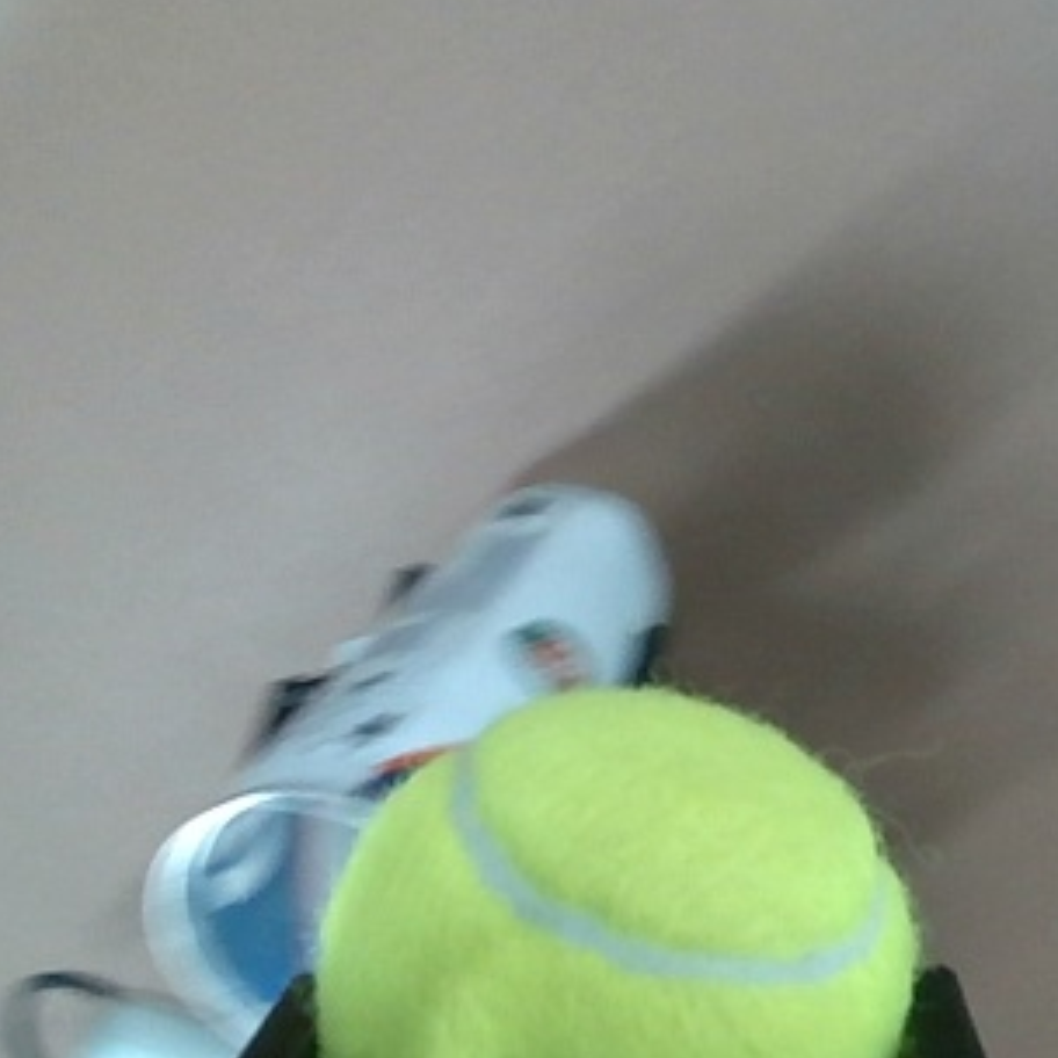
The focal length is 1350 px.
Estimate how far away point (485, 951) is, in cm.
12.6
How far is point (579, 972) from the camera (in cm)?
12.5
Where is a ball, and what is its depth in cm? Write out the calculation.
Pixel: (624, 1000)
Edge pixels: (313, 994), (903, 1044)
Span in the image = sqrt((903 - 313)^2 + (1044 - 994)^2) = 592 px
Physical span ≈ 6.0 cm
Depth = focal length * physical span / span in the image = 1350 * 6.0 / 592 = 13.7 cm
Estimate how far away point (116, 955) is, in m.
0.584
